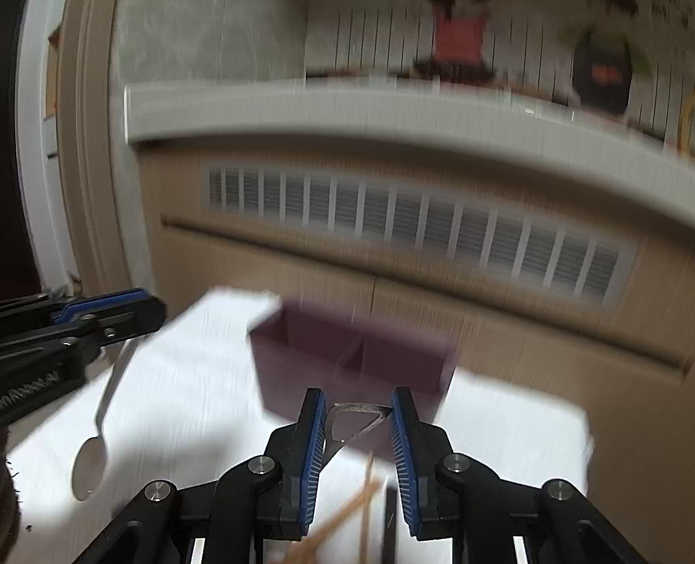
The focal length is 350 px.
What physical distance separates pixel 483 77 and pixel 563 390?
29.23 inches

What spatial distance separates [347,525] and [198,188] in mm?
505

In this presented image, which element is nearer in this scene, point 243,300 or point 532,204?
point 532,204

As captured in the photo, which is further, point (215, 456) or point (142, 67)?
point (142, 67)

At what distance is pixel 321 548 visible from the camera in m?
0.218

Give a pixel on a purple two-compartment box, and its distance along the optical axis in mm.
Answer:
(353, 357), 321 mm

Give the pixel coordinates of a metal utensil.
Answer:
[353, 421]

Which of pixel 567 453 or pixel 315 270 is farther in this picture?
pixel 315 270

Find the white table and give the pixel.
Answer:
(202, 374)

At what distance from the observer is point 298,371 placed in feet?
0.943

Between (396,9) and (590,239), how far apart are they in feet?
2.721

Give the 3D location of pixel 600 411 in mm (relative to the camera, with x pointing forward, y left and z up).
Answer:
(336, -326, -161)

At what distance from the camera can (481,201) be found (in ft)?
1.087

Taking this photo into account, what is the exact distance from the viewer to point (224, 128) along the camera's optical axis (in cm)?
41.0

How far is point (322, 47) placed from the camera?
2.807 ft

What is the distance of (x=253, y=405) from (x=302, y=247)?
0.217 meters

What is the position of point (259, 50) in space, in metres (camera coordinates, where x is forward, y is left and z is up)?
(0.731, 0.229, 0.602)

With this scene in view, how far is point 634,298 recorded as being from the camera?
279mm

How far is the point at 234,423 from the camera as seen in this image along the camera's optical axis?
1.089ft

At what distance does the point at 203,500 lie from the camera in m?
0.064
